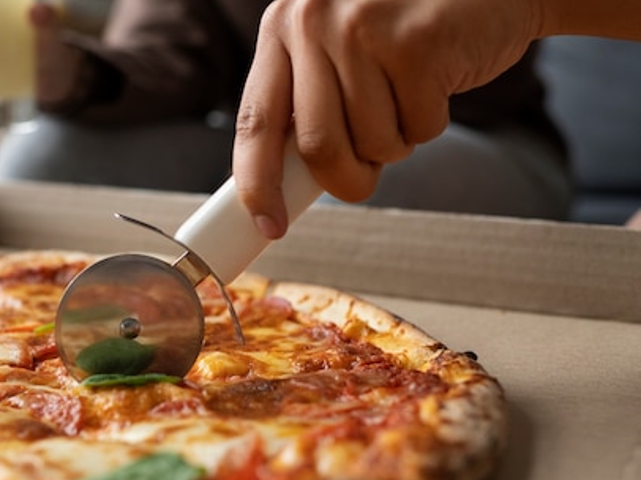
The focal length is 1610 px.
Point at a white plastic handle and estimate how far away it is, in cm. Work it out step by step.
Location: (237, 225)
Edges: (196, 253), (310, 176)
Apparent span = √((310 - 196)² + (253 - 176)²) = 138 px
True span ≈ 6.1 cm
Distance = focal length × true span / apparent span = 1610 × 6.1 / 138 = 71.2 cm
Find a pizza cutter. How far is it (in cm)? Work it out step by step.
Location: (163, 291)
Edges: (68, 367), (308, 177)
Apparent span = √((308 - 68)² + (367 - 177)²) = 306 px
True span ≈ 13.5 cm
Distance = focal length × true span / apparent span = 1610 × 13.5 / 306 = 71.0 cm
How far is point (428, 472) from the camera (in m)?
0.590
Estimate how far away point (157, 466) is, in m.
0.594
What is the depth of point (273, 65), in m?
0.704
